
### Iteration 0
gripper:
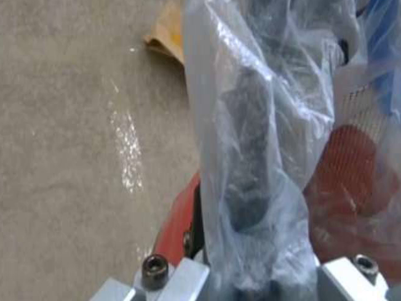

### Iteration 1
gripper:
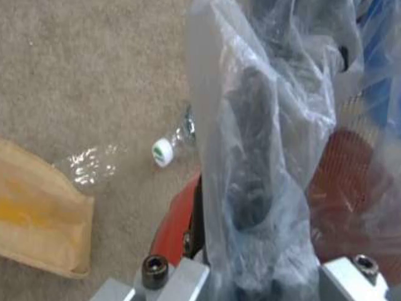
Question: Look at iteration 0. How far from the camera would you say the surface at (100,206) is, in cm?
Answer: Roughly 48.4cm from the viewpoint.


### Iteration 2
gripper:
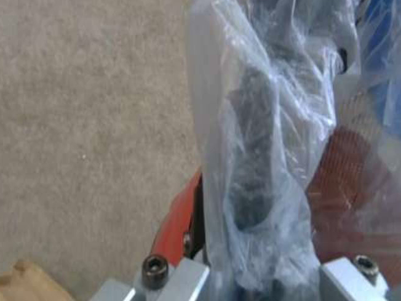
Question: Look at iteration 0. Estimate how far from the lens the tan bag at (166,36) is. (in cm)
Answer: Somewhere near 60.6cm.

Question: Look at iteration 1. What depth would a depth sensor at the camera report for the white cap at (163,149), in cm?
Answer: The camera is 50.7cm from the white cap at (163,149).

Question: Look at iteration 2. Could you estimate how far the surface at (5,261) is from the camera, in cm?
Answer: Around 38.0cm.

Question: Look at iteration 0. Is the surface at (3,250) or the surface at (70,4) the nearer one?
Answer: The surface at (3,250) is in front.

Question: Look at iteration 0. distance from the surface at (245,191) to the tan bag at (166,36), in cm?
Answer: Best guess: 54.8cm.

